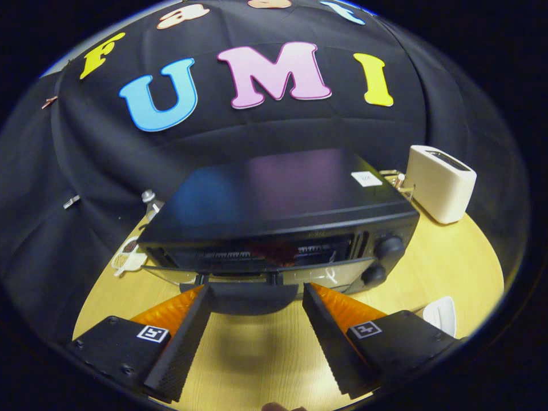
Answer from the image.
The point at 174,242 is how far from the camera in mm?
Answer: 170
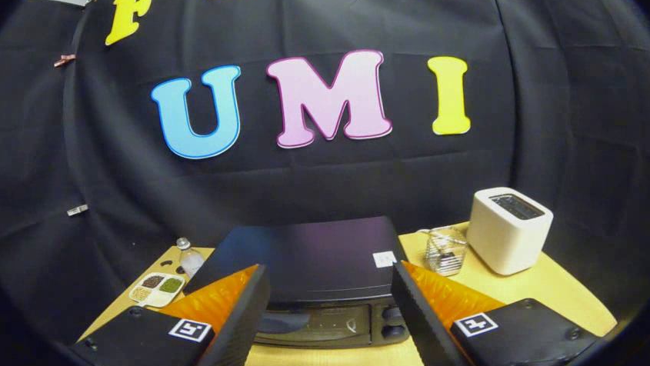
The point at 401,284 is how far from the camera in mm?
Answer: 123
